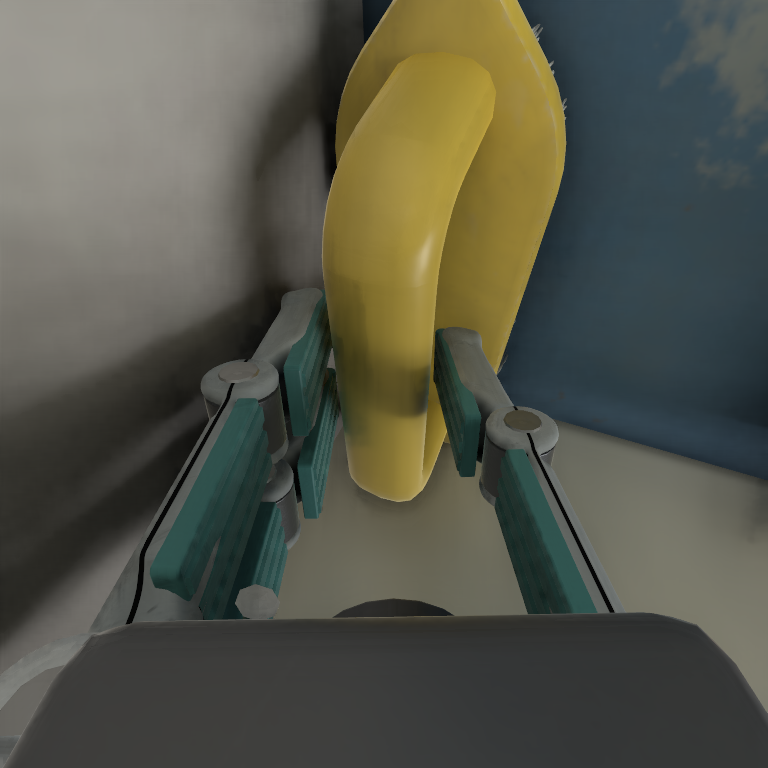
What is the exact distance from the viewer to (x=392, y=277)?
0.314 feet

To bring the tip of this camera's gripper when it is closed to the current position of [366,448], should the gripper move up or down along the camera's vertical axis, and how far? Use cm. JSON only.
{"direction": "down", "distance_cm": 2.0}

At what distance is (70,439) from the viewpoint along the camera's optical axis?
8.5cm

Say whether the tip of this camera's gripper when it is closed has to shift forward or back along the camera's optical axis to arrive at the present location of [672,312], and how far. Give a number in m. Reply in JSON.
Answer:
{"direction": "forward", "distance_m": 0.031}

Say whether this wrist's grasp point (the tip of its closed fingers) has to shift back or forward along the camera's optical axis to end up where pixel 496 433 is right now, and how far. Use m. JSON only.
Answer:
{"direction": "back", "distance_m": 0.036}

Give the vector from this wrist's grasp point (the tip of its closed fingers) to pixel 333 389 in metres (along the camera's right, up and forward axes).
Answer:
(-0.016, -0.002, 0.010)

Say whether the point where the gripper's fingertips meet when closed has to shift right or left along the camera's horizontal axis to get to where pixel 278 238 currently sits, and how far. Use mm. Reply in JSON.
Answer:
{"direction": "left", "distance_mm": 29}

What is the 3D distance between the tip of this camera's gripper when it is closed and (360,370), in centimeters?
1.6

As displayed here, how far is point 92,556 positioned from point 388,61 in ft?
0.421

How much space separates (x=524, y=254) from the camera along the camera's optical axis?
13.1 centimetres

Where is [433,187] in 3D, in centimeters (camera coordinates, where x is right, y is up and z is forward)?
(1.0, 3.8, 9.1)

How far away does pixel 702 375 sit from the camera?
0.577 ft

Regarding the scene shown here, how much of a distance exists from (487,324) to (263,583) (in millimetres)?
103

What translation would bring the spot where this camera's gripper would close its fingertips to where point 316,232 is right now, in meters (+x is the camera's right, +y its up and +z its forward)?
(-0.021, 0.048, 0.015)

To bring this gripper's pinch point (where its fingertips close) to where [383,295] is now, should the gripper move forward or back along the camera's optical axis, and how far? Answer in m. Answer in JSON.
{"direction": "back", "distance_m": 0.034}

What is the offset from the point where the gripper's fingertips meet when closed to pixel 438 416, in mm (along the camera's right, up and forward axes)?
(22, -13, 56)

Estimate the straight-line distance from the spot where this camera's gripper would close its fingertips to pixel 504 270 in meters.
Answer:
0.048

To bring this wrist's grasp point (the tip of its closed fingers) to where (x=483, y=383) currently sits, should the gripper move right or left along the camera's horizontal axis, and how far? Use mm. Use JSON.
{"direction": "right", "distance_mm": 24}

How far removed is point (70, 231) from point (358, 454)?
9.7cm

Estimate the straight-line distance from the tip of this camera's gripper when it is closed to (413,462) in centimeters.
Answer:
2.9
